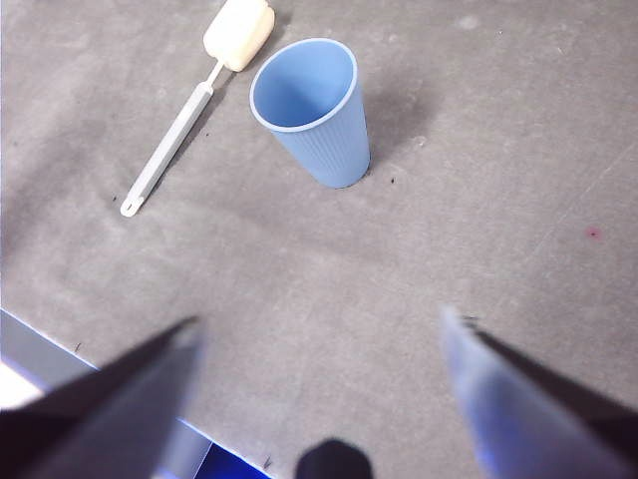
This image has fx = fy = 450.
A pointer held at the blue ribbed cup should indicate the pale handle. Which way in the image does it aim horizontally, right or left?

left

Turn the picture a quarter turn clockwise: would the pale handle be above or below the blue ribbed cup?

above

